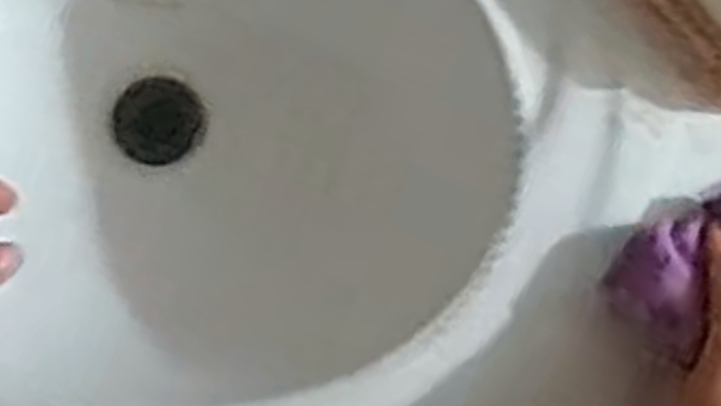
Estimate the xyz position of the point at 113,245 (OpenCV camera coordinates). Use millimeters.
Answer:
(-166, 28, 854)

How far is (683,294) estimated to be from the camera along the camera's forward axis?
64.3 centimetres

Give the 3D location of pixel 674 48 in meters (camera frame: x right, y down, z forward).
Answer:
(0.167, -0.083, 0.700)

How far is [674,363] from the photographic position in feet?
2.068

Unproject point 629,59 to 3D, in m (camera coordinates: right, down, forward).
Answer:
(0.144, -0.078, 0.704)

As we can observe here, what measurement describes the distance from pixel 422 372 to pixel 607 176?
5.56 inches

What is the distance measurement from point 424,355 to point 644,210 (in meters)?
0.135

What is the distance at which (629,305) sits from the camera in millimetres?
651

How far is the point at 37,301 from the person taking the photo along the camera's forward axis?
2.727 ft

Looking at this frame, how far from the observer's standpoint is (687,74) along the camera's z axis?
698 mm

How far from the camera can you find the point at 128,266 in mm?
863

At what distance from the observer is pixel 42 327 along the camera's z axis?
833 mm

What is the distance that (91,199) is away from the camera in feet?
2.758

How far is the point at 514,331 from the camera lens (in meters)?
0.661
